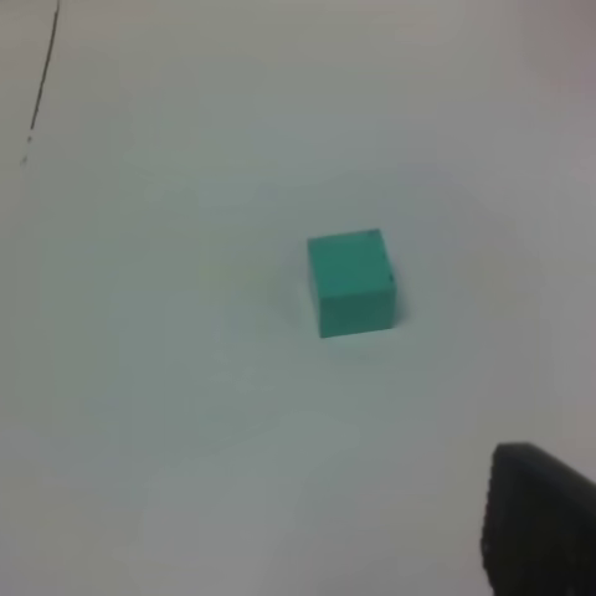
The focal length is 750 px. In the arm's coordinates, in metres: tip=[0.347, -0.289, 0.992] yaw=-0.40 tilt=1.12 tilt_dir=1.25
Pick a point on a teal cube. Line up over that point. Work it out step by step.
Teal cube: at (350, 283)
Where the gripper would land: below the image
Offset right in the image: about 0.053 m
Offset up in the image: about 0.208 m
Image right, in the arm's axes = (cos(yaw), sin(yaw)) = (cos(-0.40), sin(-0.40)) = (0.921, -0.389)
Image up, in the arm's axes = (-sin(yaw), cos(yaw)) = (0.389, 0.921)
Move = offset right * image right + offset up * image up = 0.053 * (0.921, -0.389) + 0.208 * (0.389, 0.921) = (0.130, 0.171) m
Target = tip + move = (0.347, -0.289) + (0.130, 0.171) = (0.477, -0.118) m
Length of the move = sqrt(0.130^2 + 0.171^2) = 0.215 m
Lined up already (within 0.02 m)? 0.215 >= 0.02, so no
